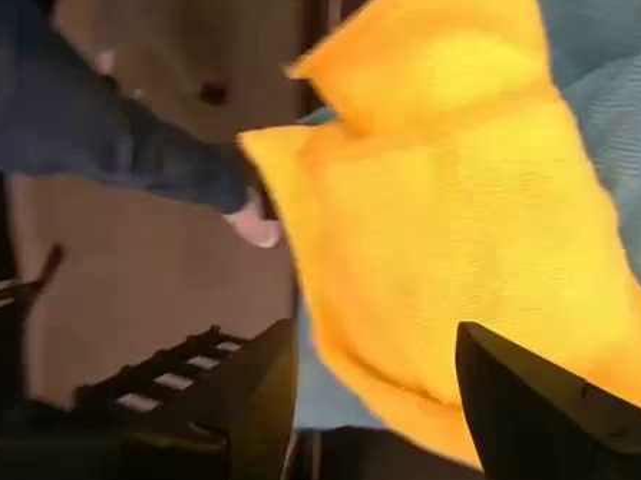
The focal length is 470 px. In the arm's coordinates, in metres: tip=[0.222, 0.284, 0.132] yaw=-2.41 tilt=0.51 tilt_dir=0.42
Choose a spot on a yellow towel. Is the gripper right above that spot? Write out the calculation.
Yellow towel: at (479, 241)
Going straight down, the gripper lands at: (440, 288)
Gap right in the image ≈ 0.010 m
Gap up in the image ≈ 0.016 m
Image right, in the arm's axes = (cos(yaw), sin(yaw)) = (cos(-2.41), sin(-2.41)) = (-0.744, -0.668)
Image up, in the arm's axes = (-sin(yaw), cos(yaw)) = (0.668, -0.744)
Move = gap right × image right + gap up × image up = 0.010 × (-0.744, -0.668) + 0.016 × (0.668, -0.744) = (0.003, -0.019) m
Target = tip + move = (0.222, 0.284) + (0.003, -0.019) = (0.225, 0.265) m
Length of the move = √(0.003² + (-0.019)²) = 0.019 m
Lined up (within 0.02 m)? 0.019 < 0.02, so yes
